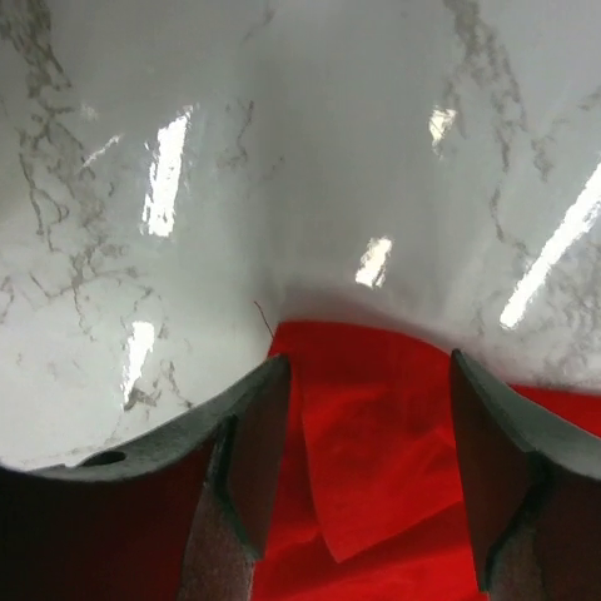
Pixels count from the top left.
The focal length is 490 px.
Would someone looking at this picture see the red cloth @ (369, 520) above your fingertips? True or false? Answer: False
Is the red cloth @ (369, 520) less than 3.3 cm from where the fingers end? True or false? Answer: False
